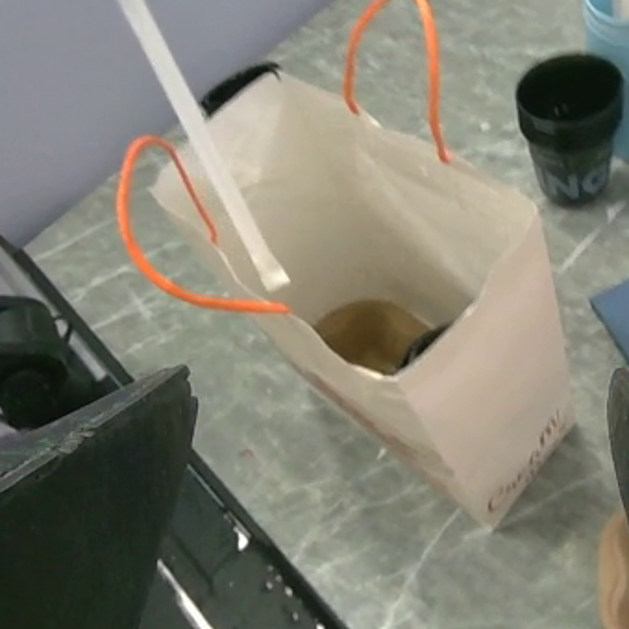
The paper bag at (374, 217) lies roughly 390 millimetres from the fingertips.
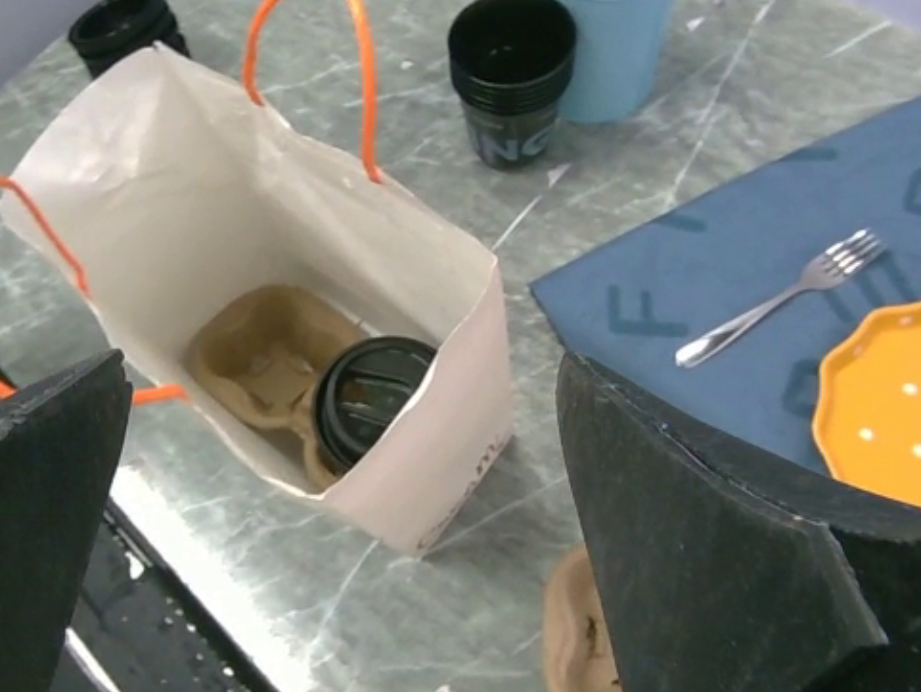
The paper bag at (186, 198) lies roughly 312 millimetres from the fingertips.
